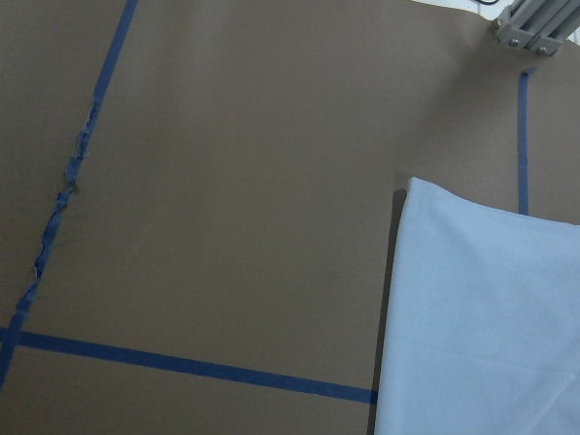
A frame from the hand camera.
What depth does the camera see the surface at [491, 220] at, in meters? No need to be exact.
0.41 m
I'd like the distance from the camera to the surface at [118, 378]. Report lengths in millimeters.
326 mm
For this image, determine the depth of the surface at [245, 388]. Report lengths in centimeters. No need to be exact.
34 cm
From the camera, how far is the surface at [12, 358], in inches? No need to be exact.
13 in
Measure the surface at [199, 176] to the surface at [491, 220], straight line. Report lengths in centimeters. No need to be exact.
26 cm
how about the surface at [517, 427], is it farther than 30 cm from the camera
Yes
